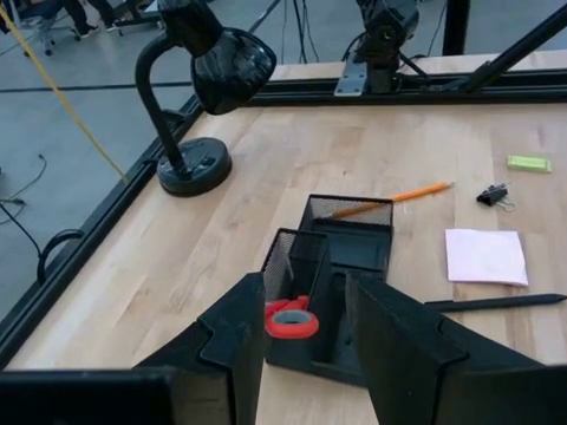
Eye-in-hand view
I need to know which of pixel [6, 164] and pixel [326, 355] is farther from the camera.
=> Pixel [6, 164].
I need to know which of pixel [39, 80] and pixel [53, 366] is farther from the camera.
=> Pixel [39, 80].
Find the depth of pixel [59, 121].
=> About 298 centimetres.
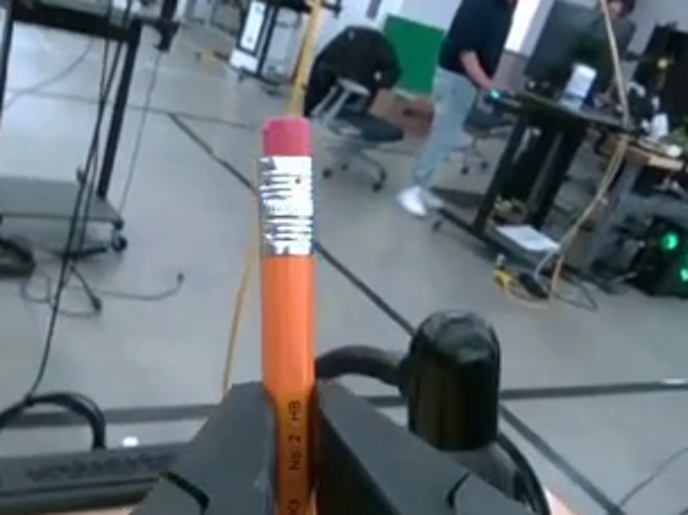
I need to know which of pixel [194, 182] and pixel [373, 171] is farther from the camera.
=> Pixel [373, 171].
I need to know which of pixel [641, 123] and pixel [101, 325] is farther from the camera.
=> Pixel [641, 123].
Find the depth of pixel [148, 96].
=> About 519 centimetres.
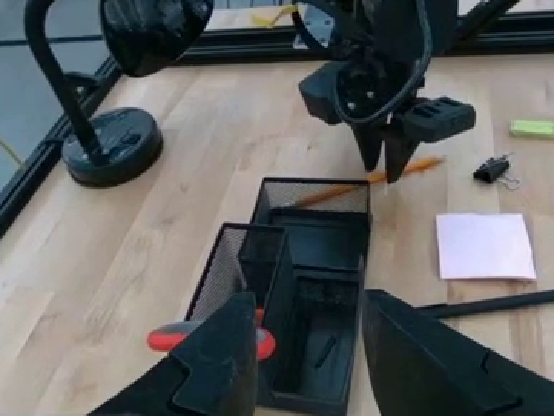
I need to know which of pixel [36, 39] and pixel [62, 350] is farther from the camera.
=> Pixel [36, 39].
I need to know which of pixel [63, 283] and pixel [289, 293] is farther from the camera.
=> Pixel [63, 283].
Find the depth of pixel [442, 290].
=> About 43 centimetres.
